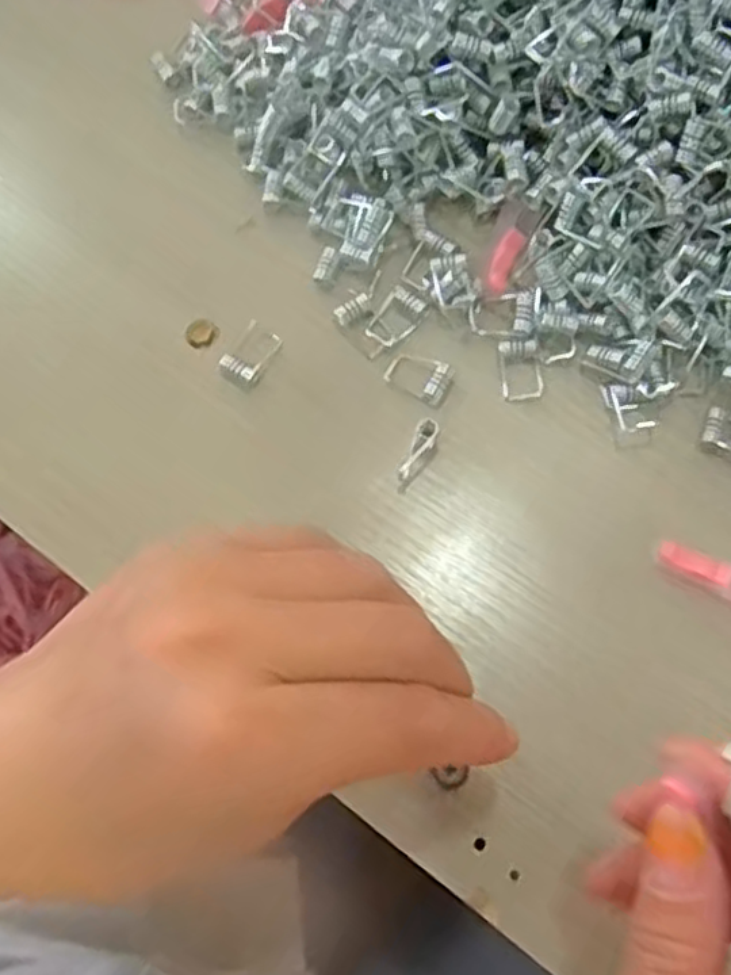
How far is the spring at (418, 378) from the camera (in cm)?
31.1
